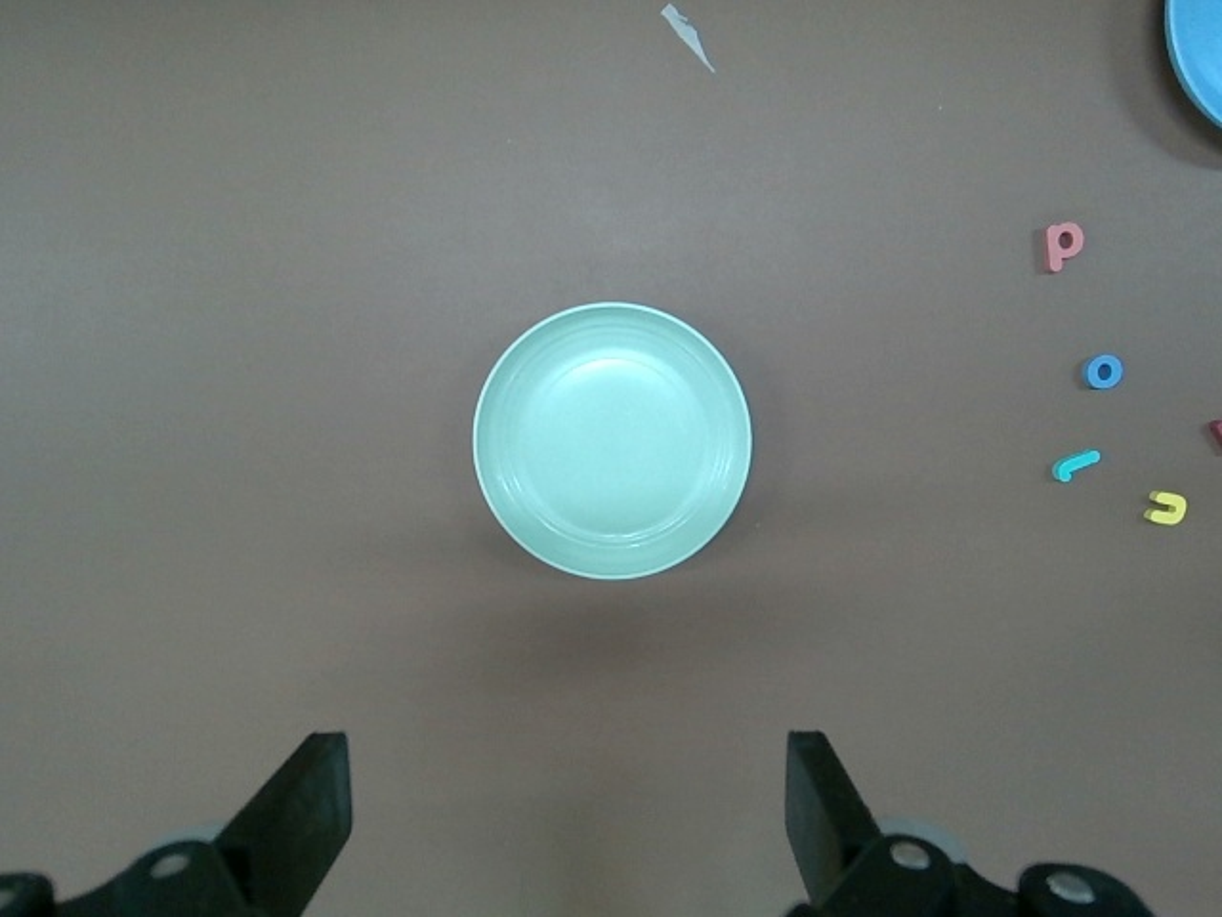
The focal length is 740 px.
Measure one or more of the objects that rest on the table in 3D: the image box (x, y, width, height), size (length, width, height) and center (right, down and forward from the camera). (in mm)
mint green plate: [474, 302, 278, 277], [191, 190, 21], [1, -11, 537] mm

